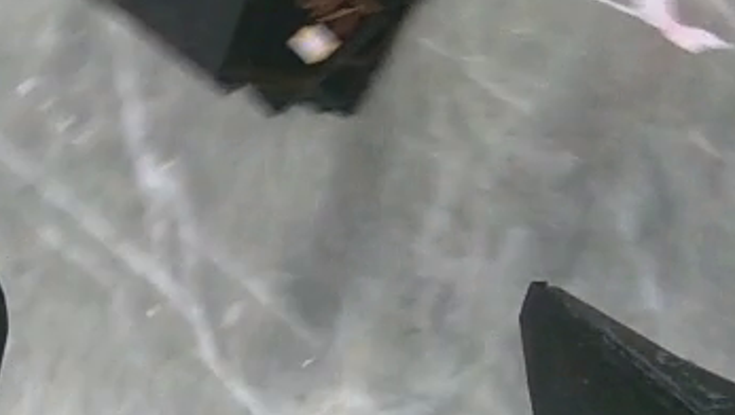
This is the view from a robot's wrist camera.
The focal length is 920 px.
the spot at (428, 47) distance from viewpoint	313 millimetres
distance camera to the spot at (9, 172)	326 millimetres
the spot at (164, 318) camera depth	316 millimetres
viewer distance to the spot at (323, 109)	311 millimetres
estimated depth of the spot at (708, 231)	300 millimetres
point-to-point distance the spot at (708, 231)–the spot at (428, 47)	108 millimetres
